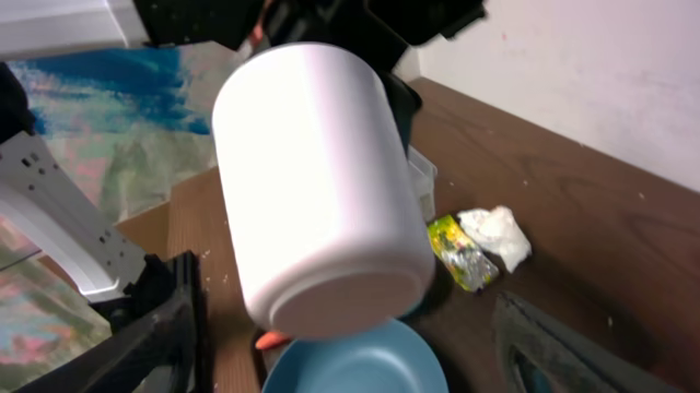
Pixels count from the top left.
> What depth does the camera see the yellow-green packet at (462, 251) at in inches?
about 20.0 in
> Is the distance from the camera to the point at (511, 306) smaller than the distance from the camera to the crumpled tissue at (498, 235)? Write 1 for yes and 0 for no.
1
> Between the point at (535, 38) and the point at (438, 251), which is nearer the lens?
the point at (438, 251)
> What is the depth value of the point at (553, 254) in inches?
about 19.0 in
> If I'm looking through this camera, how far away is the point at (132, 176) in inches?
about 37.1 in
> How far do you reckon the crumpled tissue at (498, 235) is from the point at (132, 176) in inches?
about 35.7 in
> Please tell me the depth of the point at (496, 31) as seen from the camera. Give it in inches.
about 28.7 in
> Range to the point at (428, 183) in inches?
about 21.2 in
